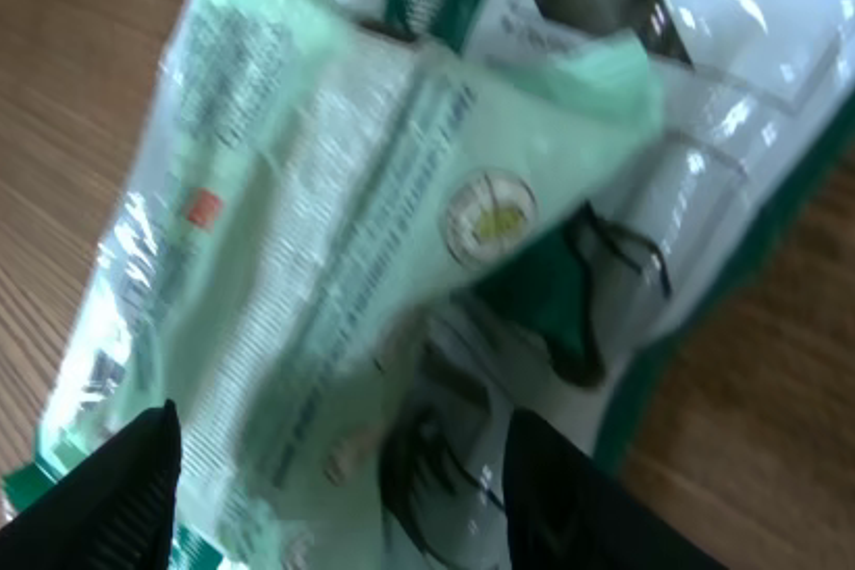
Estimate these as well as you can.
In the tool frame, the up-or-down offset from the tool line to the packet located at <354, 167> is 4 cm up.
The estimated depth of the packet located at <354, 167> from the camera is 8 cm.
